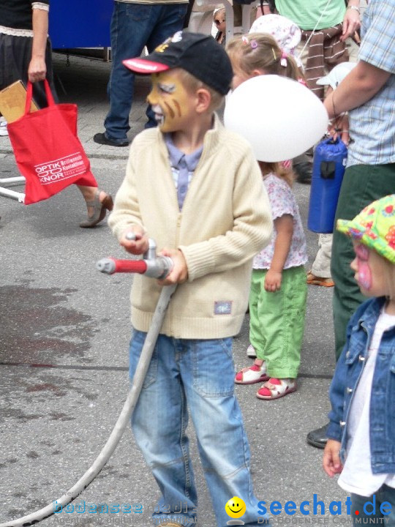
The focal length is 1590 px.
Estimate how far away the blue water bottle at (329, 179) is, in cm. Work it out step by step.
Opposite edges: (332, 138), (320, 234)
Real span ≈ 38.1 cm
Apparent span = √((332 - 320)² + (234 - 138)²) = 97 px
Distance from the camera = focal length · real span / apparent span = 1590 · 38.1 / 97 = 624.5 cm
